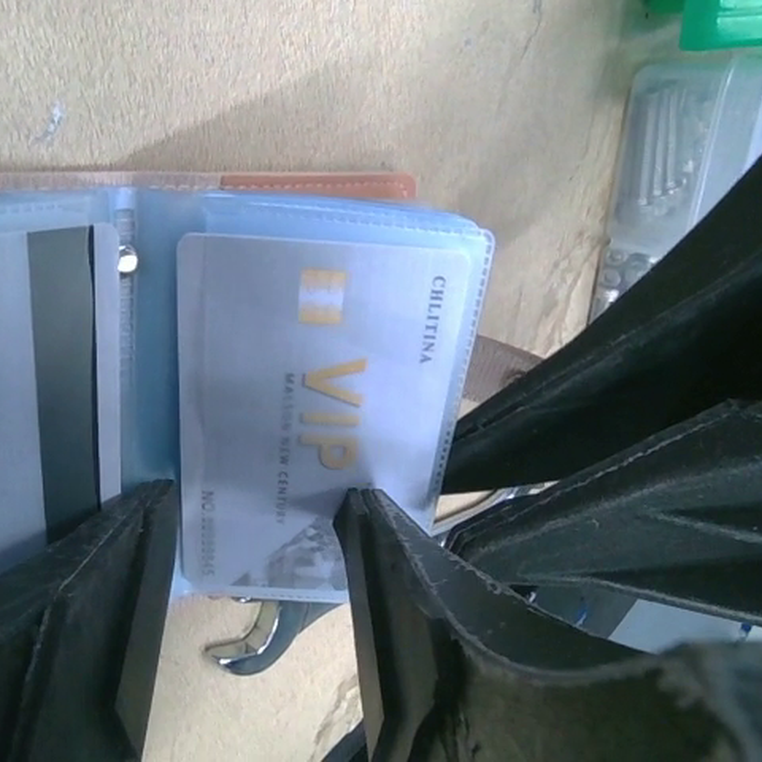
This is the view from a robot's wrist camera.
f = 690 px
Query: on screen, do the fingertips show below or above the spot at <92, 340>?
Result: The fingertips appear below the spot at <92, 340> in the camera image.
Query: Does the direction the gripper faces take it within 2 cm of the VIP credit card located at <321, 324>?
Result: No.
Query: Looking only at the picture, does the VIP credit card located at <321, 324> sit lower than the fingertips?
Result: No.
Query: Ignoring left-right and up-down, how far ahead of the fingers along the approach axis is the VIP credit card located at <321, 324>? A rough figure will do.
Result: It's 1 cm.
